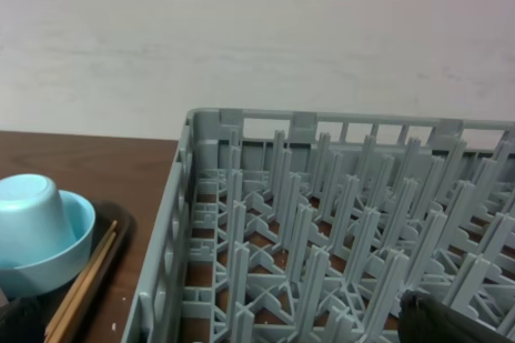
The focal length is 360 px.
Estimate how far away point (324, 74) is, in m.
0.520
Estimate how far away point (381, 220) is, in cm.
40.6
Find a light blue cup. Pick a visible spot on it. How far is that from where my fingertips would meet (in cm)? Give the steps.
Where the fingertips would meet: at (212, 326), depth ≈ 9.5 cm
Light blue cup: at (30, 234), depth ≈ 28.1 cm
Ahead = object depth − fingertip depth = 28.1 − 9.5 = 18.6 cm
Right of the fingertips ≈ -14.3 cm
Down from the fingertips ≈ -0.3 cm
Distance = √(ahead² + right² + down²) = √(18.6² + (-14.3)² + (-0.3)²) = 23.5 cm
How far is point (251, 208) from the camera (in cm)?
42.2
